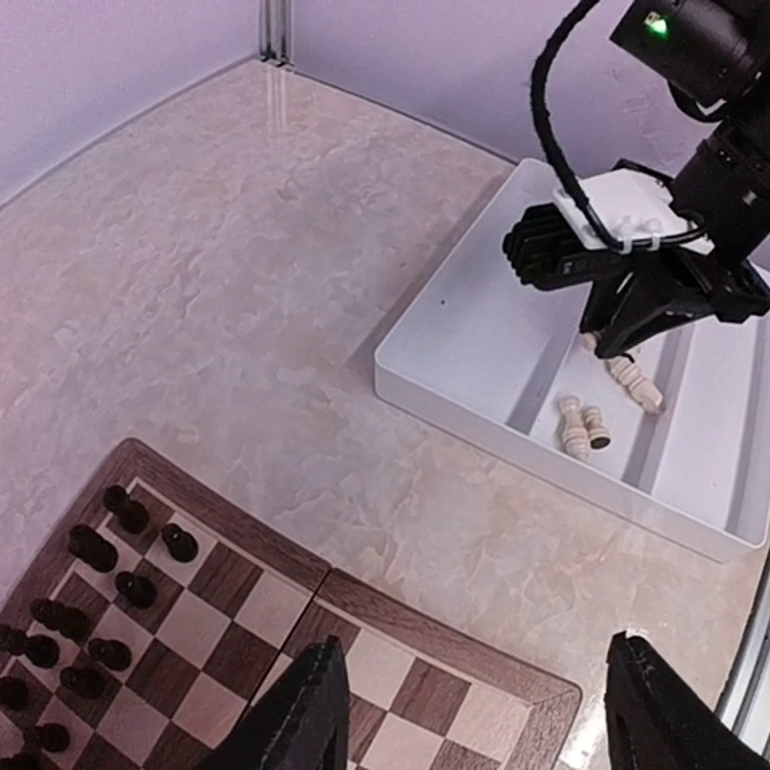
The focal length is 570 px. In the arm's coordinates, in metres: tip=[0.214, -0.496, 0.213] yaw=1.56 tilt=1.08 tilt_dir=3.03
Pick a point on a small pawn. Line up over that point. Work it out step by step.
Small pawn: at (571, 433)
Spot straight below the gripper: (408, 709)
Offset right in the image ≈ 0.097 m
Offset up in the image ≈ 0.164 m
Image right, in the arm's axes = (cos(yaw), sin(yaw)) = (cos(1.56), sin(1.56)) = (0.011, 1.000)
Image up, in the arm's axes = (-sin(yaw), cos(yaw)) = (-1.000, 0.011)
Move = offset right × image right + offset up × image up = 0.097 × (0.011, 1.000) + 0.164 × (-1.000, 0.011) = (-0.163, 0.099) m
Target = tip + move = (0.214, -0.496) + (-0.163, 0.099) = (0.051, -0.397) m
Length of the move = √((-0.163)² + 0.099²) = 0.191 m
Already lined up (within 0.02 m)? 0.191 ≥ 0.02, so no
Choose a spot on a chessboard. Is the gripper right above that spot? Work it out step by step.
Chessboard: at (443, 701)
Spot straight below the gripper: (408, 709)
Offset right in the image ≈ 0.017 m
Offset up in the image ≈ 0.004 m
Image right, in the arm's axes = (cos(yaw), sin(yaw)) = (cos(1.56), sin(1.56)) = (0.011, 1.000)
Image up, in the arm's axes = (-sin(yaw), cos(yaw)) = (-1.000, 0.011)
Move = offset right × image right + offset up × image up = 0.017 × (0.011, 1.000) + 0.004 × (-1.000, 0.011) = (-0.004, 0.017) m
Target = tip + move = (0.214, -0.496) + (-0.004, 0.017) = (0.210, -0.479) m
Length of the move = √((-0.004)² + 0.017²) = 0.017 m
Lined up (within 0.02 m)? 0.017 < 0.02, so yes
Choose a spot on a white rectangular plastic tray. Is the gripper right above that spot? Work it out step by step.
White rectangular plastic tray: at (483, 353)
Spot straight below the gripper: (408, 709)
Offset right in the image ≈ 0.045 m
Offset up in the image ≈ 0.229 m
Image right, in the arm's axes = (cos(yaw), sin(yaw)) = (cos(1.56), sin(1.56)) = (0.011, 1.000)
Image up, in the arm's axes = (-sin(yaw), cos(yaw)) = (-1.000, 0.011)
Move = offset right × image right + offset up × image up = 0.045 × (0.011, 1.000) + 0.229 × (-1.000, 0.011) = (-0.229, 0.048) m
Target = tip + move = (0.214, -0.496) + (-0.229, 0.048) = (-0.015, -0.448) m
Length of the move = √((-0.229)² + 0.048²) = 0.234 m
Lined up (within 0.02 m)? 0.234 ≥ 0.02, so no
